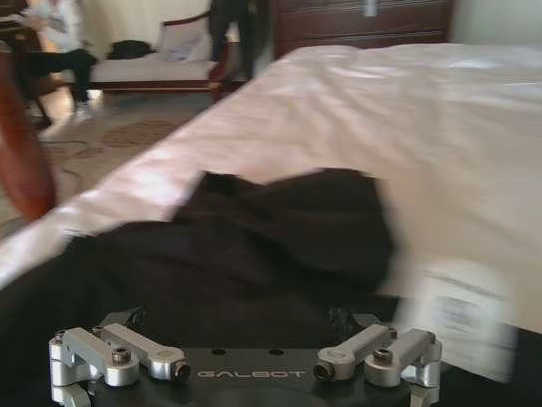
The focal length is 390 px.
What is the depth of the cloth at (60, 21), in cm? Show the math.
Real size ~ 36.9 cm
Edge pixels: (45, 36), (78, 5)
Size in pixels = sqrt((78 - 45)**2 + (36 - 5)**2) = 45 px
Depth = focal length * real size / size in pixels = 390 * 36.9 / 45 = 319.8 cm
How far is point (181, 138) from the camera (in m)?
0.751
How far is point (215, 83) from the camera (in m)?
2.890
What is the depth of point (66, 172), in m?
2.376
